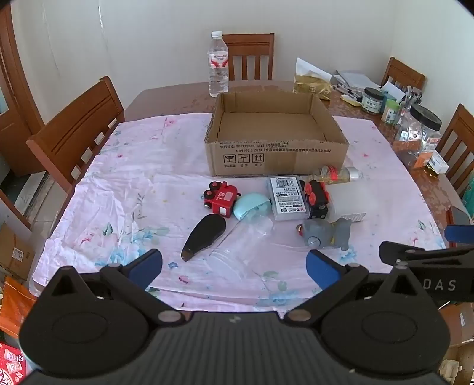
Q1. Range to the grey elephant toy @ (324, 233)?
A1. about 10.6 in

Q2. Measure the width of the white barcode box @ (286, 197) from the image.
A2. about 2.0 in

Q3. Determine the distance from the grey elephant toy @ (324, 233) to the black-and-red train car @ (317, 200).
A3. about 2.2 in

